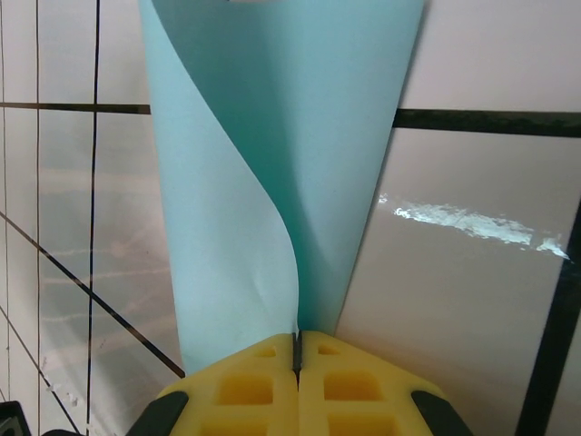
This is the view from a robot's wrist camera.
Question: Q: in the gripper's own frame, how should the end effector translate to align with the part-folded light turquoise paper sheet at (275, 93)? In inches, please. Answer in JSON. Count right and up as positive.
Answer: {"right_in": -0.2, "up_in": 2.4}

Question: Tell me the distance from the viewpoint to the part-folded light turquoise paper sheet at (275, 93). In inches, please. Answer in JSON.
Answer: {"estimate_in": 3.5}

